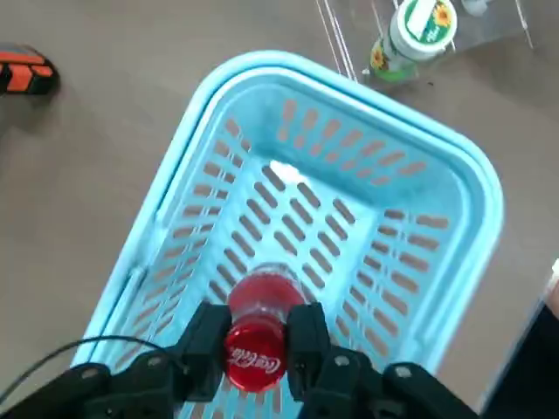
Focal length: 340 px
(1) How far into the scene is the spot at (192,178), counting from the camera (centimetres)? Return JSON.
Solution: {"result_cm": 24.3}
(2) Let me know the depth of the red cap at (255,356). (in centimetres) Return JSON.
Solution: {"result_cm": 12.0}
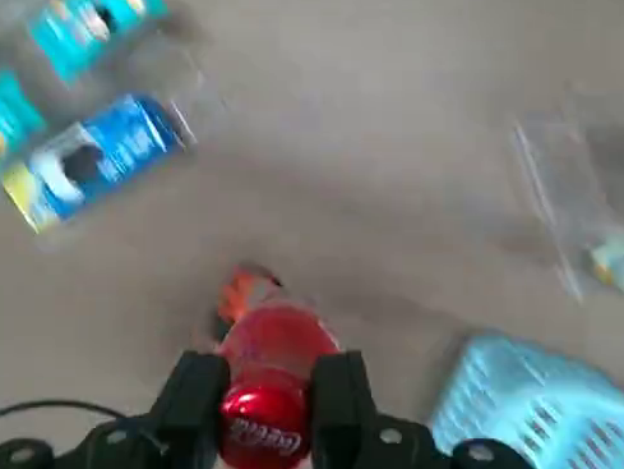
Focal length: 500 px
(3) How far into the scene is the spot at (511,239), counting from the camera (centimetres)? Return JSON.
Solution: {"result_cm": 59.6}
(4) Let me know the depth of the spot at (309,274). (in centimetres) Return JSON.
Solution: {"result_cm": 61.4}
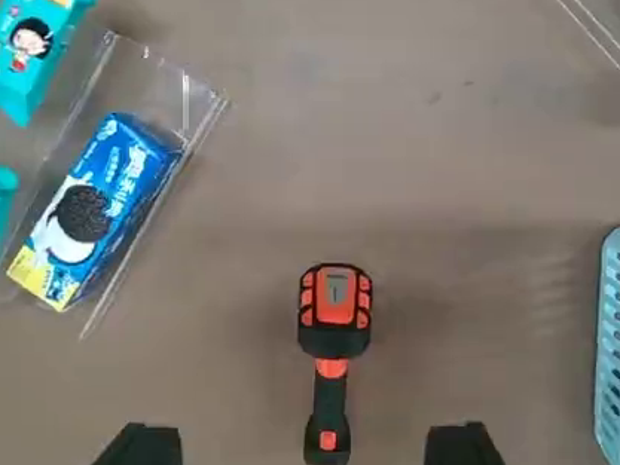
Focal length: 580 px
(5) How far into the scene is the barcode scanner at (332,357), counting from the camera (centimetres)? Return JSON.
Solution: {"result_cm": 52.7}
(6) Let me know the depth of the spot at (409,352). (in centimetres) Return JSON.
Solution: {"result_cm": 61.2}
